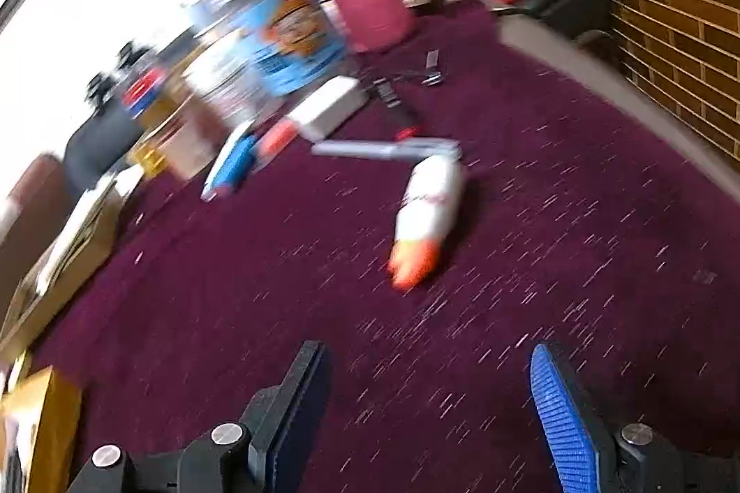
Query: teleop here, will the white bottle at [429, 209] fit between the pads at 5 centimeters open?
Result: yes
Query: Depth of the white bottle at [429, 209] from the viewer? Measure in centimeters. Use a full sentence.
Result: The z-distance from the camera to the white bottle at [429, 209] is 21.9 centimeters.
